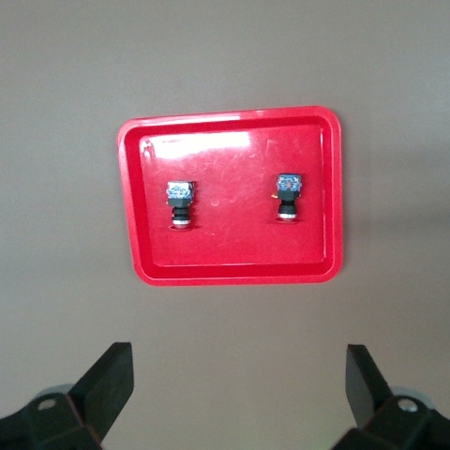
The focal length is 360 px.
With depth held fixed, what translation aligns the gripper with the red tray seen at (233, 154)? No need to be exact. Use a full sentence.
You point straight at the red tray seen at (233, 154) after moving 3 cm left and 14 cm up.
remaining end effector advance to the red tray seen at (233, 154)? No need to be exact. Use a full sentence.
For the fingertips to be even with the red tray seen at (233, 154), the arm must advance 41 cm.
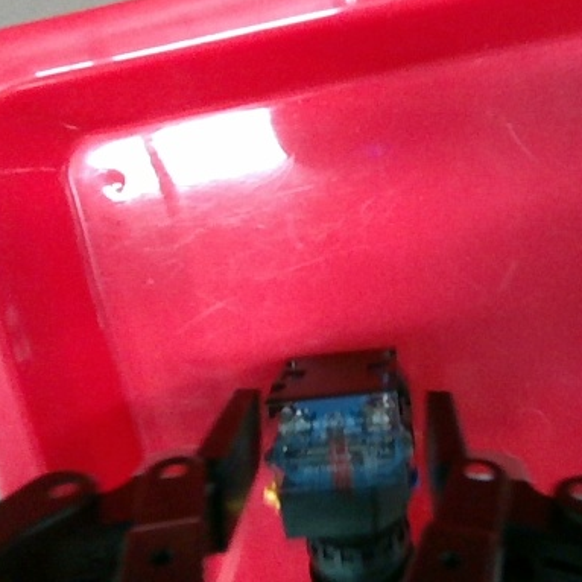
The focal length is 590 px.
With depth held fixed, what translation aligns the gripper with the red tray seen at (541, 152)? No need to be exact. Use a full sentence.
You point straight at the red tray seen at (541, 152) after moving 5 cm right and 8 cm up.
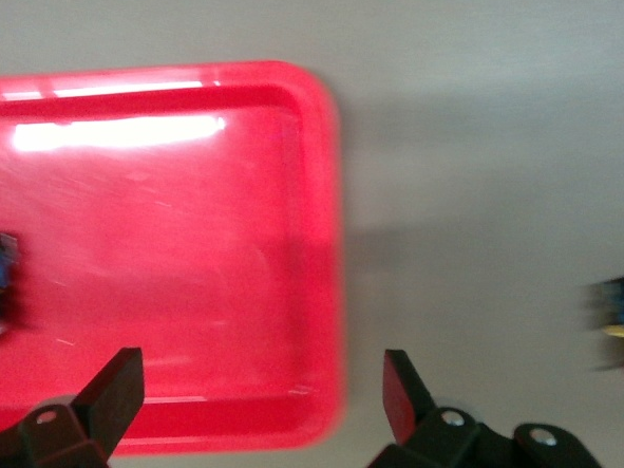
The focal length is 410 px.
With depth held fixed, what translation aligns the gripper with the red tray seen at (165, 195)? No need to be exact. Use a full sentence.
You point straight at the red tray seen at (165, 195) after moving 7 cm left and 7 cm up.
